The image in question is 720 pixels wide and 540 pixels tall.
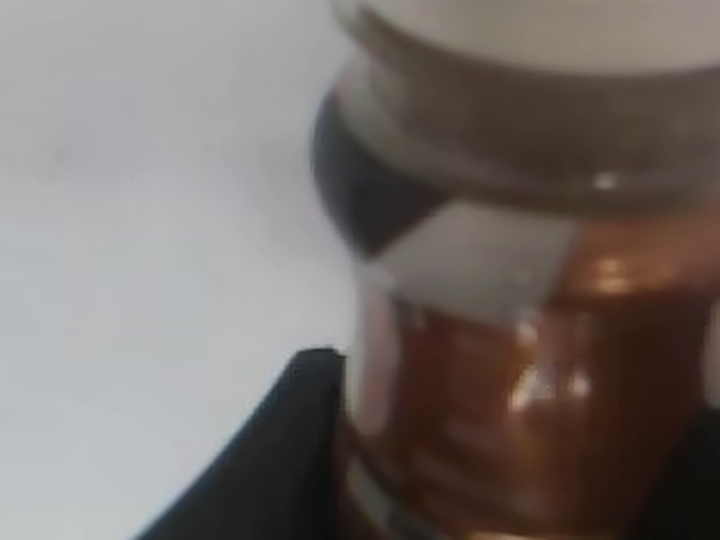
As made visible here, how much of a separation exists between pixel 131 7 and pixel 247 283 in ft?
0.17

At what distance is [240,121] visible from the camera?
0.600 feet

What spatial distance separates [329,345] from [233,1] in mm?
66

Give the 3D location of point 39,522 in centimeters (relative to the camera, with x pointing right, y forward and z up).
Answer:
(-6.1, 23.5, -4.8)

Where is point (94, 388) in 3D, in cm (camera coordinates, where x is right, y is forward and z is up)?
(-4.7, 21.6, -2.1)

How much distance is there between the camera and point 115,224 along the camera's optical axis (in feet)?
0.64

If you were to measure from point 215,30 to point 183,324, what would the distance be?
0.06 m

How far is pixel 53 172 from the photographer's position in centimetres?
19.1

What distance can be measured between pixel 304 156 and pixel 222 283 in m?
0.03

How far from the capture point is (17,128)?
187 millimetres

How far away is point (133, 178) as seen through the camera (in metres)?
0.19

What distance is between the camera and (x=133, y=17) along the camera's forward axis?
0.17 metres

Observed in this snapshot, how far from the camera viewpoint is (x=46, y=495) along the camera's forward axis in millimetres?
231

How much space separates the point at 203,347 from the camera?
0.685 ft

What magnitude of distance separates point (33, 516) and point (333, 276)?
8.1 centimetres

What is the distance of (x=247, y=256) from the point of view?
0.20 m

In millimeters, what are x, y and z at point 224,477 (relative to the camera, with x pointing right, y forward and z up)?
(-11, 97, -17)
